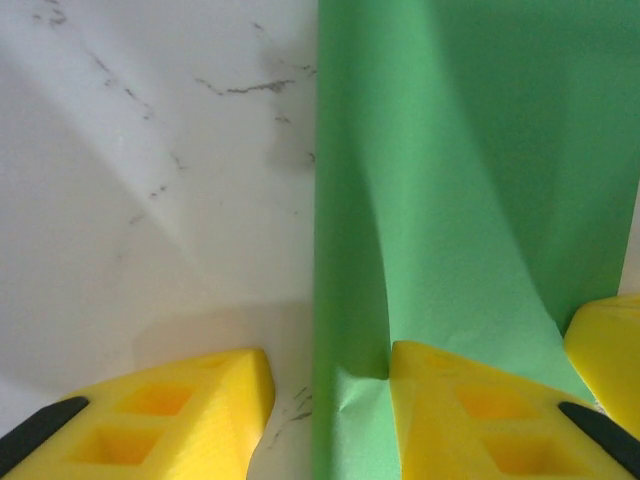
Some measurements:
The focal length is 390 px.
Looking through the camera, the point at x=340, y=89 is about 7.8 centimeters away.
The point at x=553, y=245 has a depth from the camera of 10.4 centimeters.
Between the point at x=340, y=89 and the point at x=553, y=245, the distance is 7.1 centimeters.
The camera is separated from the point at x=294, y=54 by 7.5 centimeters.
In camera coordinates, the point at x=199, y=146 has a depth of 7.4 centimeters.
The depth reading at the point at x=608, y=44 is 9.4 centimeters.
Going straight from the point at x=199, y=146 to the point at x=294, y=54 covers 2.5 centimeters.
